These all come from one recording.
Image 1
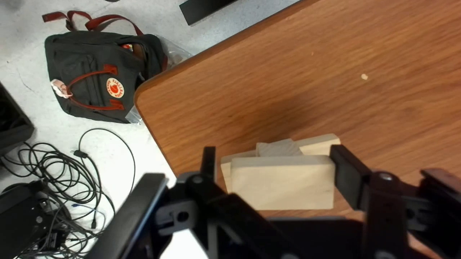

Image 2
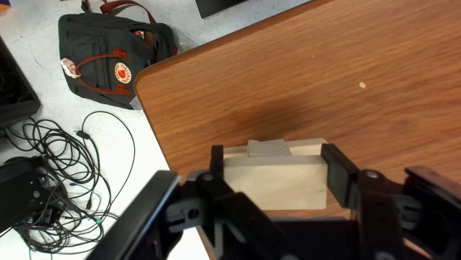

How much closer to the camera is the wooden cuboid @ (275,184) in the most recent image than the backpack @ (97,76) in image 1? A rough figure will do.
61 cm

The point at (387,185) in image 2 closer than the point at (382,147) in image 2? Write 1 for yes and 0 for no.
1

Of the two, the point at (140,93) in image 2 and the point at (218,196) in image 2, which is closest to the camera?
the point at (218,196) in image 2

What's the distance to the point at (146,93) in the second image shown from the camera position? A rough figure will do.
24 cm

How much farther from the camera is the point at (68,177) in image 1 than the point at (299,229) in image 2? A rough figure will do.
94 cm

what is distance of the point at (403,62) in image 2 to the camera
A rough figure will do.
21 cm

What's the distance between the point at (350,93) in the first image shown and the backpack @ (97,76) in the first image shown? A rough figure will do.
74 cm

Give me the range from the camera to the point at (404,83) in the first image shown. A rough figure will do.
21 cm

